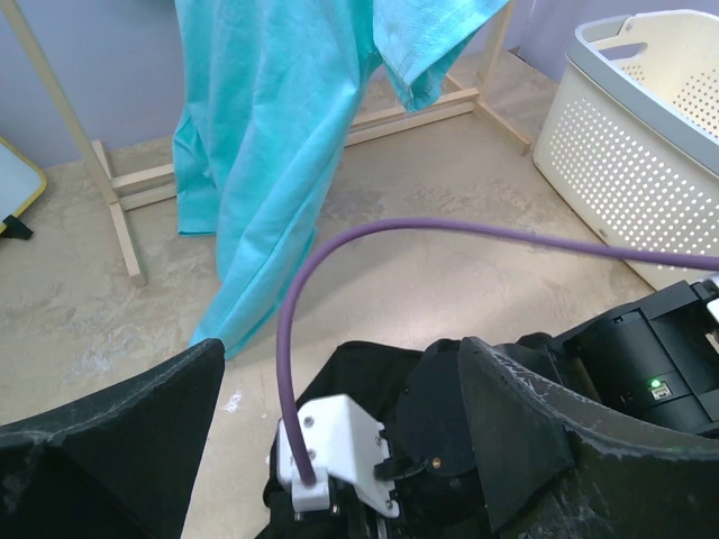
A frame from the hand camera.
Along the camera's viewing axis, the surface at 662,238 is 50.9cm out.
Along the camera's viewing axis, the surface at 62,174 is 60.4cm out.
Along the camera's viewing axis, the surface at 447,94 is 71.8cm out.
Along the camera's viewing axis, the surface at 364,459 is 25.1cm out.
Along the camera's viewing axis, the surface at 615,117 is 51.3cm out.
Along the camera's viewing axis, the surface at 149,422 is 9.6cm out.
